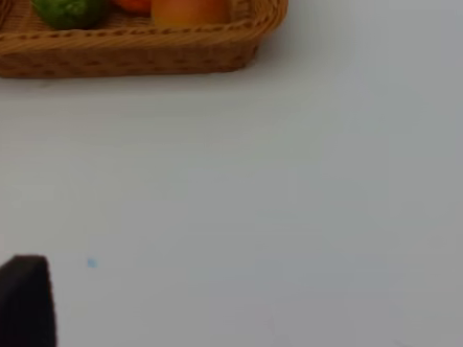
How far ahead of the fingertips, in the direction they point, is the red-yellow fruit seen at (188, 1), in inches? 16.5 inches.
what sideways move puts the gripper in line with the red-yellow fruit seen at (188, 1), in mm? Left by 56 millimetres.
